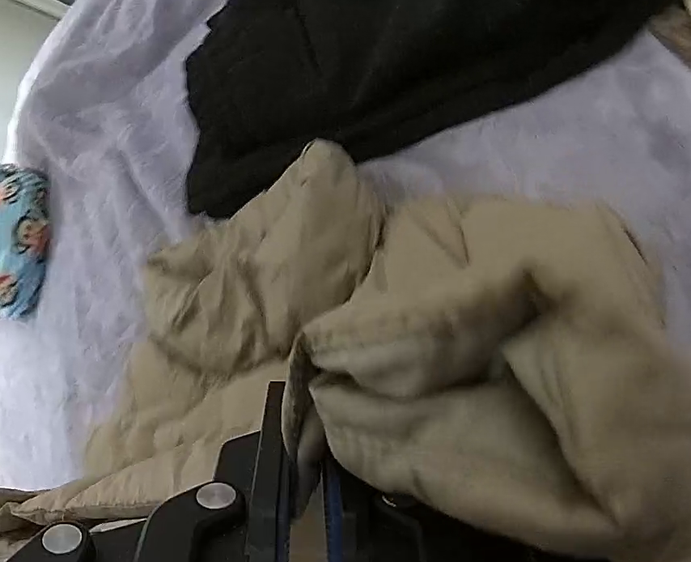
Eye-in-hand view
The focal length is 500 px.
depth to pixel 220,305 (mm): 391
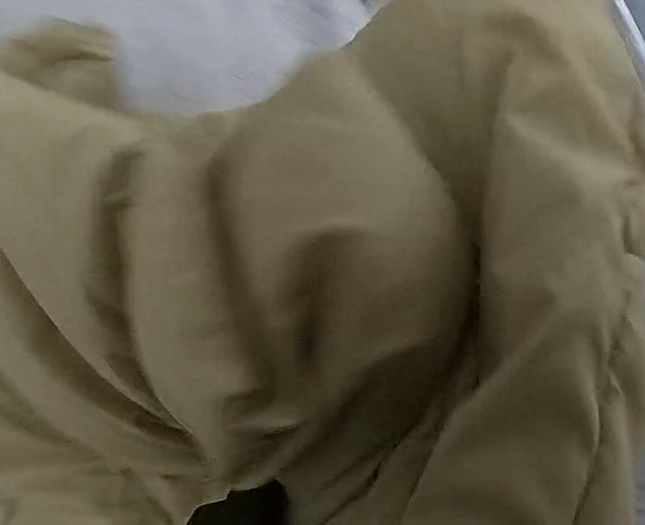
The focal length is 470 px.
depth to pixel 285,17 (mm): 343
